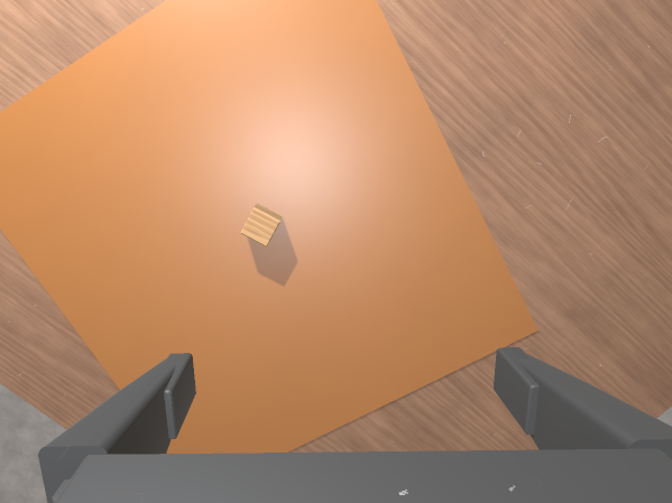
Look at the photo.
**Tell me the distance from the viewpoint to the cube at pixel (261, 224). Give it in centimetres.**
About 37.4 centimetres.

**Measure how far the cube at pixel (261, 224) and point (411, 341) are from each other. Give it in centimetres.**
About 18.5 centimetres, straight-line.

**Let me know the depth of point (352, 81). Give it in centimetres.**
Point (352, 81) sits about 37.5 centimetres away.

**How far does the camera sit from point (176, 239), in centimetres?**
Roughly 39.8 centimetres.

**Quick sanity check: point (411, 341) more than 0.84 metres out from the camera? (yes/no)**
no

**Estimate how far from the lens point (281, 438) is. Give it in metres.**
Looks like 0.457 metres.

